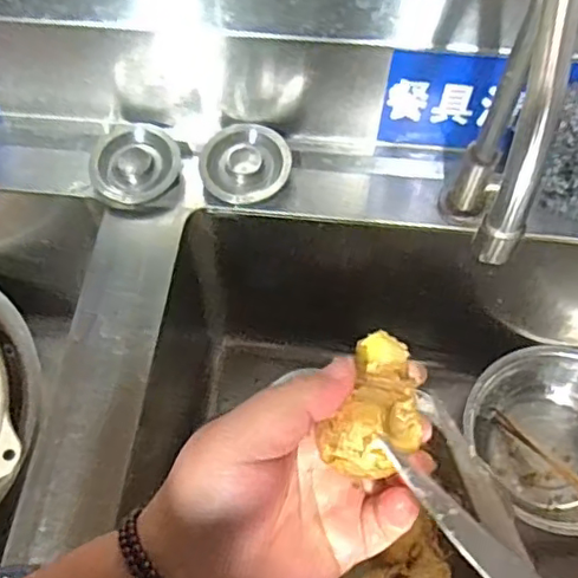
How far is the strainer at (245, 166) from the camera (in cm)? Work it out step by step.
Edges: (198, 166), (292, 166)
True size ≈ 8.6 cm
Size in the image = 292 − 198 = 94 px
Focal length ≈ 670 px
Depth = focal length × true size / size in the image = 670 × 8.6 / 94 = 61.3 cm
